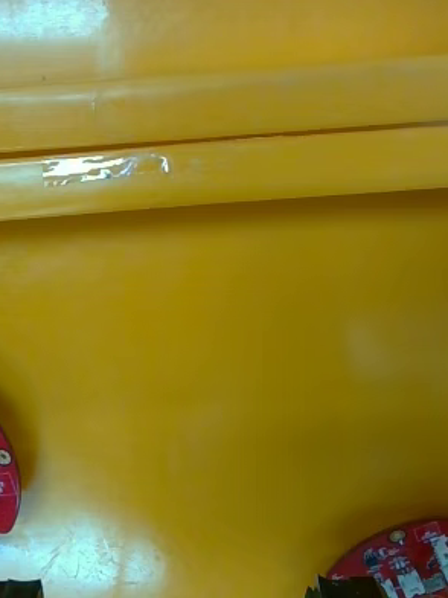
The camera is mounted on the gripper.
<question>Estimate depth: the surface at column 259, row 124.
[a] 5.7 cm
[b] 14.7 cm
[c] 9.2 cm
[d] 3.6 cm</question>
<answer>b</answer>
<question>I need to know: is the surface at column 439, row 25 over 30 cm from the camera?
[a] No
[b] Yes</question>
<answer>a</answer>
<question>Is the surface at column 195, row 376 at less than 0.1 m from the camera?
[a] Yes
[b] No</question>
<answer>b</answer>
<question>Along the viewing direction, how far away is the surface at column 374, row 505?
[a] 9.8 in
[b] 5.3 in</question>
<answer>a</answer>
